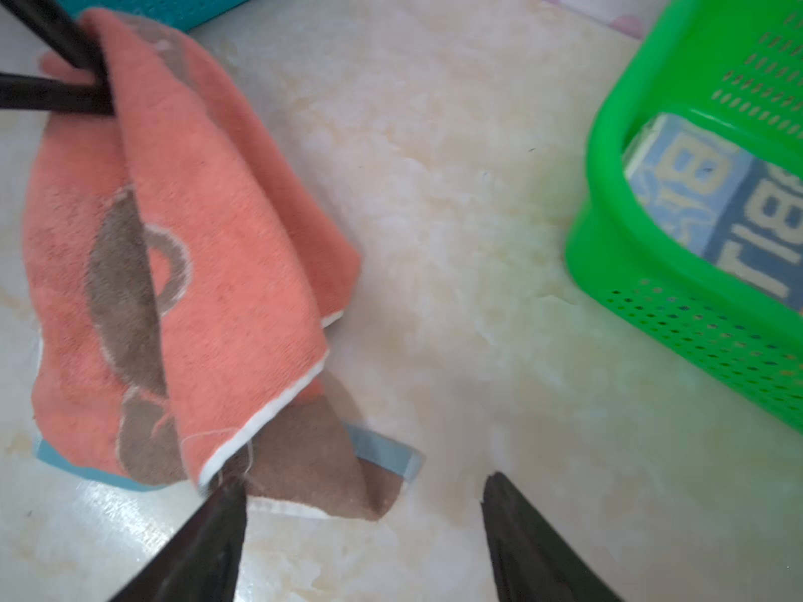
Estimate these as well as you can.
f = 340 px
If the green basket near 742,65 were pushed directly away from the centre of the photo, which way would it move in the image, right or left? Return JSON. Answer: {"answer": "right"}
If you stood in front of the camera looking at it, would the green basket near 742,65 be on your left? Return JSON. Answer: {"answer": "yes"}
